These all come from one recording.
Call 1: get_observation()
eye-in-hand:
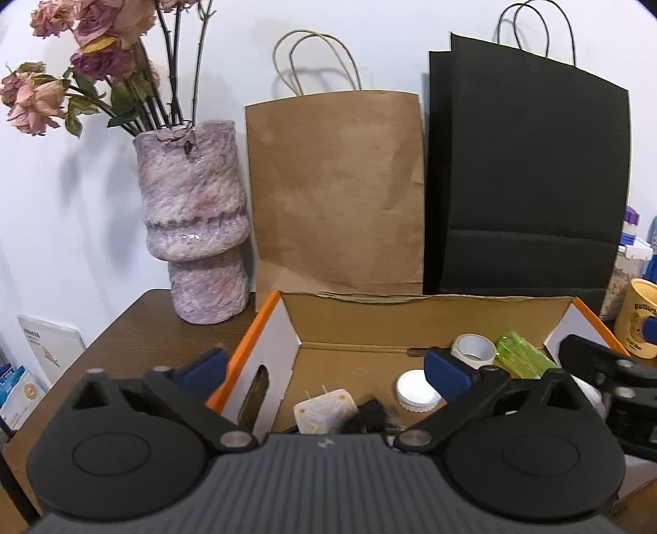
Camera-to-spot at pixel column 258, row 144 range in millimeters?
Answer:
340 mm
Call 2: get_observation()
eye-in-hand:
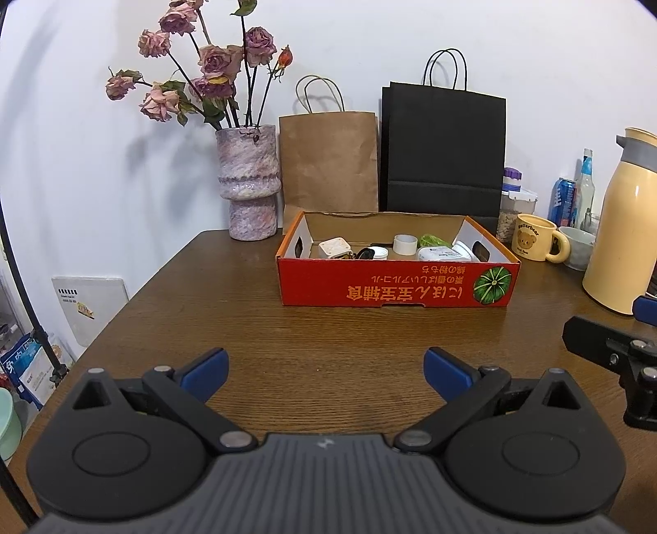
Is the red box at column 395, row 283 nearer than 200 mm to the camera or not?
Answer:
no
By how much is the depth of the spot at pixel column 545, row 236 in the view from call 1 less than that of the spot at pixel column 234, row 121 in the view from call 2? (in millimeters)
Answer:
257 mm
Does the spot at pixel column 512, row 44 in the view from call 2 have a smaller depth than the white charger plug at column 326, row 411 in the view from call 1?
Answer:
no
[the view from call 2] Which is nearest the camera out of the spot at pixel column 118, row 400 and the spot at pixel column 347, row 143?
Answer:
the spot at pixel column 118, row 400
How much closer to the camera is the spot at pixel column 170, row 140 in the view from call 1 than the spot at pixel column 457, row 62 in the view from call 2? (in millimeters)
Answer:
289 mm
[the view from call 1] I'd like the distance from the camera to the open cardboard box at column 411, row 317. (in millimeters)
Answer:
296 mm
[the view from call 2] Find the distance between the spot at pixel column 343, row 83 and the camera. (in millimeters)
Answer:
592 mm
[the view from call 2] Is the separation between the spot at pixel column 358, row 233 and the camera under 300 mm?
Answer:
no
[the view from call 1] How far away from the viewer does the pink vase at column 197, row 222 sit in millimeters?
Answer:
307 mm
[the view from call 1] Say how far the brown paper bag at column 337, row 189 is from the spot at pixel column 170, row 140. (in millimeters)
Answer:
187 mm
